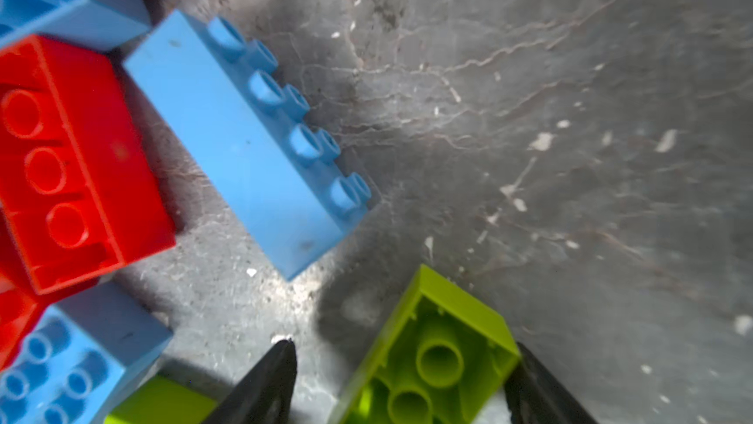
If the camera turned away from the studs-up blue brick at pixel x=199, y=71 by mistake, from which edge of the view would the studs-up blue brick at pixel x=199, y=71 leave, right or left? Format: JSON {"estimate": "left"}
If a point cloud filter discards everything nearer than a cutoff distance, which of the studs-up blue brick at pixel x=199, y=71 or the lime green studded plastic brick at pixel x=152, y=421 could survive while the other is cut? Format: JSON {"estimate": "the lime green studded plastic brick"}
If they were exactly equal in size, which would fill less of the frame: the lime green studded plastic brick at pixel x=152, y=421 or the studs-up blue brick at pixel x=199, y=71? Format: JSON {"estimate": "the lime green studded plastic brick"}
Would the studs-up blue brick at pixel x=199, y=71 be on the left or right hand side of a person looking over the camera's shoulder? Format: JSON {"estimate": "left"}
